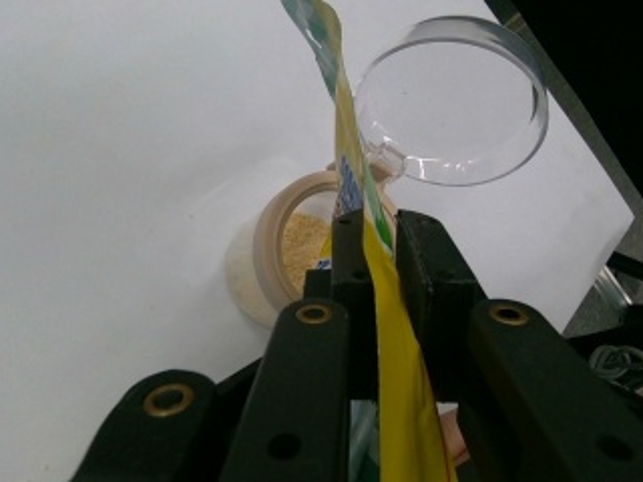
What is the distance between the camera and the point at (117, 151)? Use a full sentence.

The point at (117, 151) has a depth from the camera of 26.7 centimetres.

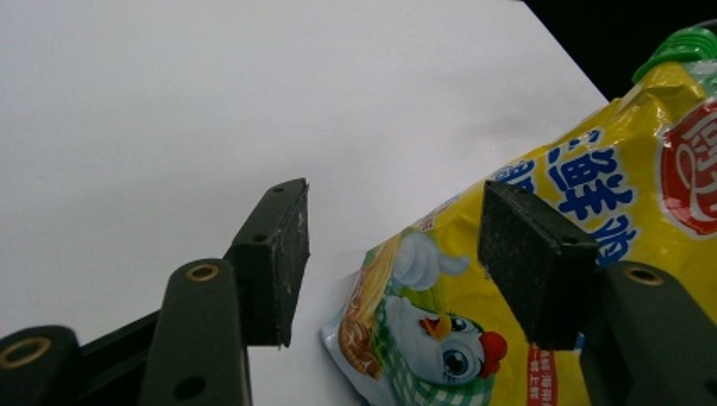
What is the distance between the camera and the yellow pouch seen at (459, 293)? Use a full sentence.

The yellow pouch seen at (459, 293) has a depth from the camera of 14.5 centimetres.

